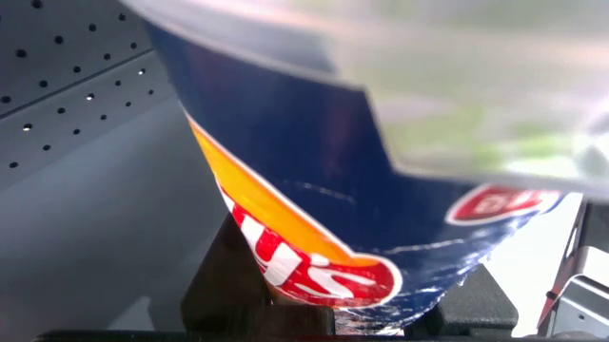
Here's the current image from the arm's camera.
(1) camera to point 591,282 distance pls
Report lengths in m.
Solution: 0.379 m
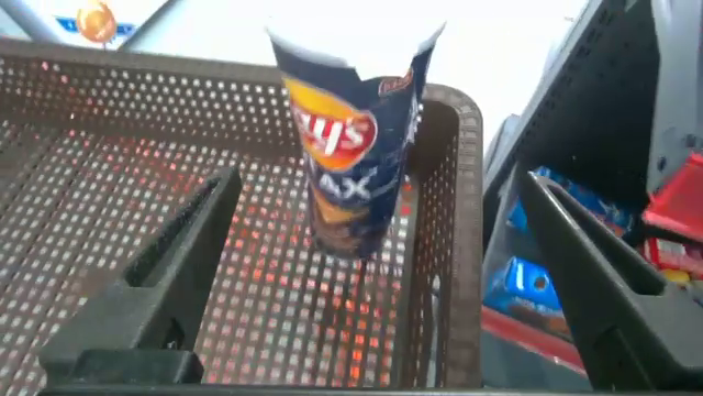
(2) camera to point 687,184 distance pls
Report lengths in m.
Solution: 0.180 m
